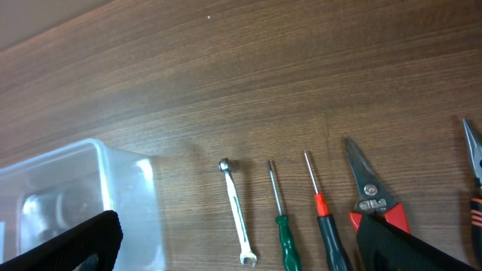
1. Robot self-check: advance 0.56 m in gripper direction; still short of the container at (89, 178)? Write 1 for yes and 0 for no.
0
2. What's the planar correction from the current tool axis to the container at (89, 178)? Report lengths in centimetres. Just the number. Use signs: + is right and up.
-22.9, -14.2
